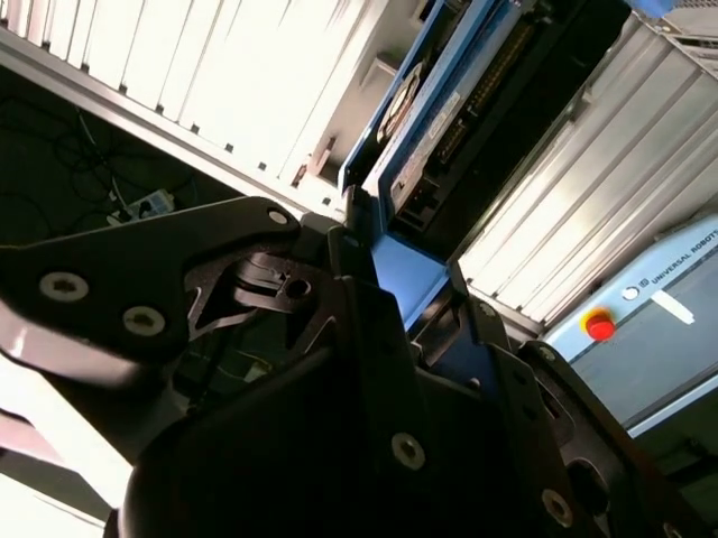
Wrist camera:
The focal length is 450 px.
Prompt: I want to know how far the surface at (x=85, y=210) is from the camera. Report lengths in centimeters.
Response: Around 145.7 cm.

Prompt: does the surface at (x=218, y=318) sit further than 20 cm away from the lens
Response: No.

Prompt: So how much further back is the surface at (x=86, y=55) than the surface at (x=627, y=446), then in centimeters?
Response: Around 34.3 cm.

Prompt: What is the distance between the camera and the surface at (x=432, y=275) in centimeters?
Response: Around 13.3 cm.

Prompt: What distance is the surface at (x=515, y=131) from the camera at in centimeters?
Response: Around 12.0 cm.

